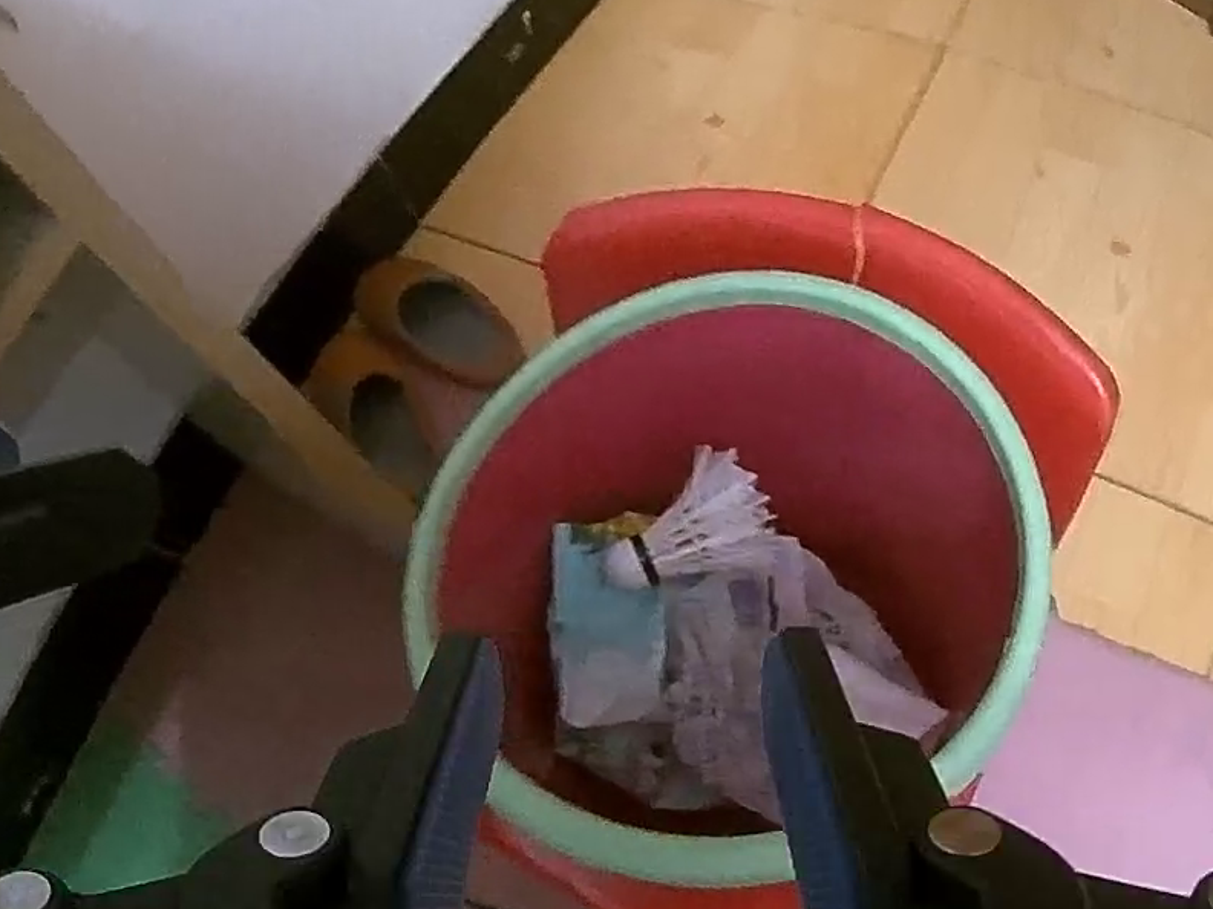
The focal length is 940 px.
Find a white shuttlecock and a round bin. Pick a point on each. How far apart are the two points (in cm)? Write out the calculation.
White shuttlecock: at (716, 522), depth ≈ 44.7 cm
Round bin: at (886, 453), depth ≈ 42.8 cm
Difference in the image plane ≈ 8.5 cm
Depth difference = 44.7 − 42.8 = 1.9 cm
Distance = √(difference in the image plane² + depth difference²) = √(8.5² + 1.9²) = 8.7 cm
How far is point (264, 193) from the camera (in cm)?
91.7
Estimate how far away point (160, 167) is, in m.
0.788
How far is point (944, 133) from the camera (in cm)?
103.9
